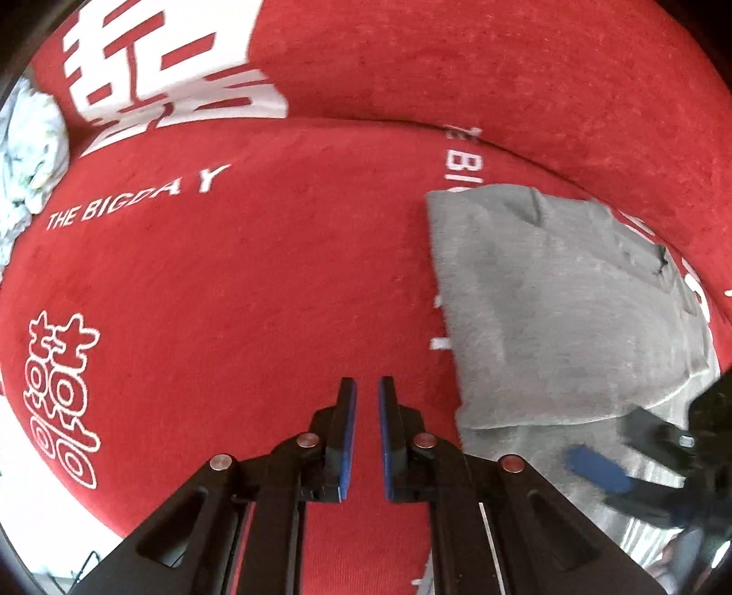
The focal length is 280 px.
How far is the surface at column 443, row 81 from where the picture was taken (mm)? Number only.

155

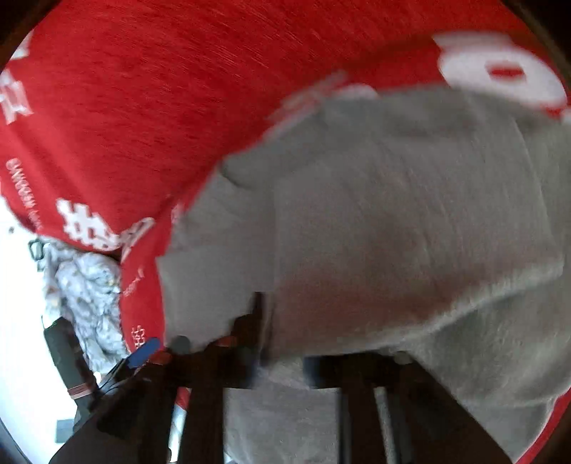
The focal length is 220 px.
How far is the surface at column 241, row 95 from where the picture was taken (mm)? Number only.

142

